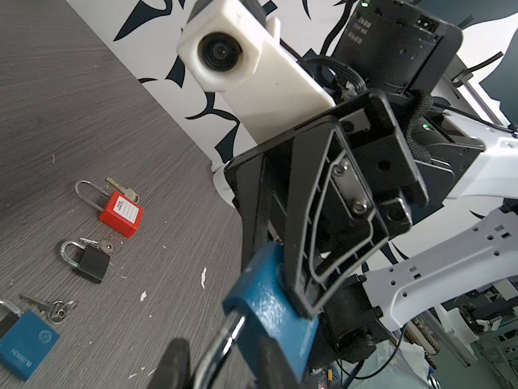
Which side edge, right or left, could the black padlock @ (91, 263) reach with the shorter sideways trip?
left
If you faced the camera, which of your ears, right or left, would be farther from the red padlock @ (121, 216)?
left
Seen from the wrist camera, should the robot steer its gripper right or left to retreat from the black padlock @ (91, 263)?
right
